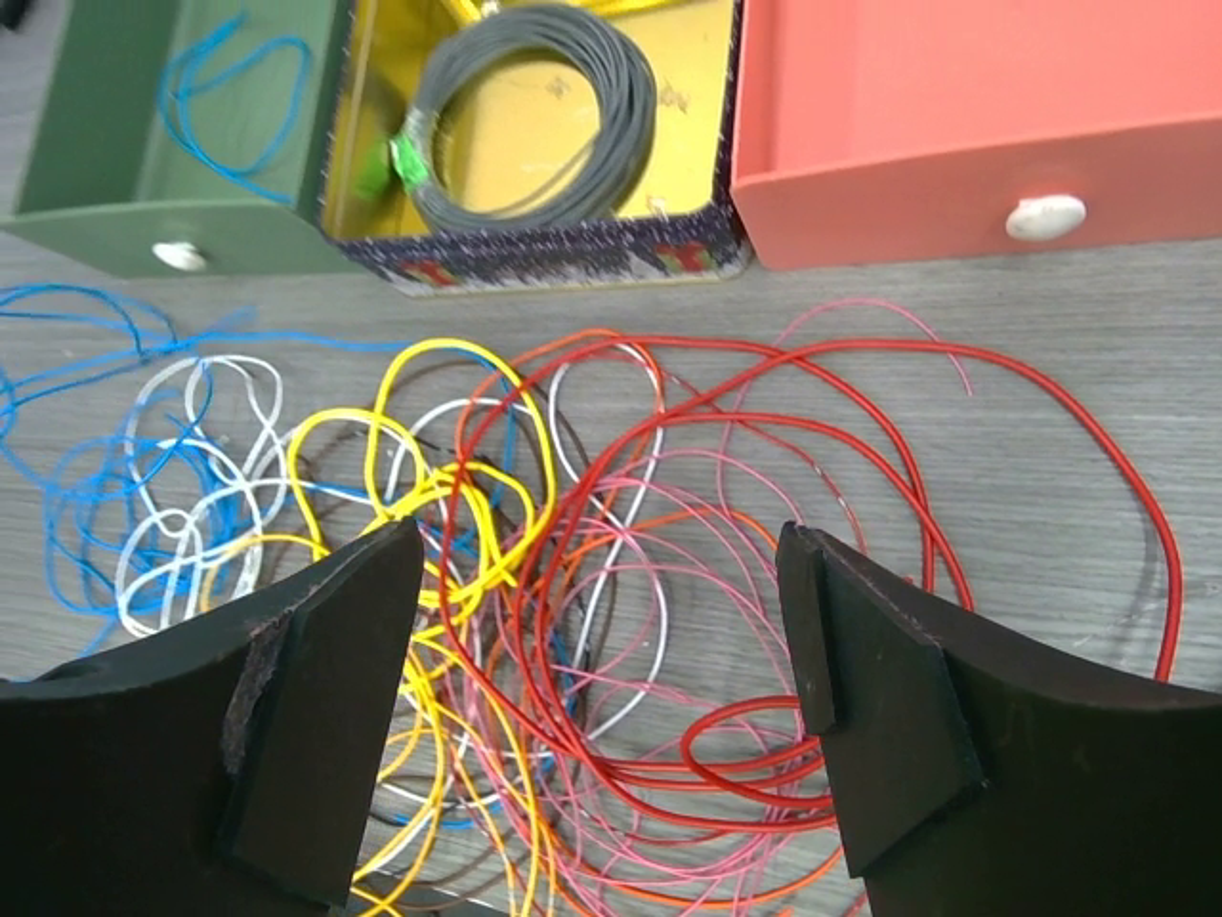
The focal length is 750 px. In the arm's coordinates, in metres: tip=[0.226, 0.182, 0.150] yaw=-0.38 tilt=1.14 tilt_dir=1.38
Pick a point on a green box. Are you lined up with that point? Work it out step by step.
Green box: pixel (111, 190)
Where the gripper would land if it went straight down: (743, 587)
Gap right in the picture ≈ -0.336 m
Gap up in the picture ≈ 0.217 m
Picture right, in the arm's axes = (cos(yaw), sin(yaw)) = (cos(-0.38), sin(-0.38)) = (0.929, -0.371)
Picture up, in the arm's axes = (-sin(yaw), cos(yaw)) = (0.371, 0.929)
Move = gap right × picture right + gap up × picture up = -0.336 × (0.929, -0.371) + 0.217 × (0.371, 0.929) = (-0.232, 0.326) m
New position = tip + move = (0.226, 0.182) + (-0.232, 0.326) = (-0.006, 0.508) m
Length of the move = √((-0.232)² + 0.326²) = 0.400 m
Lined up (within 0.02 m)? 0.400 ≥ 0.02, so no
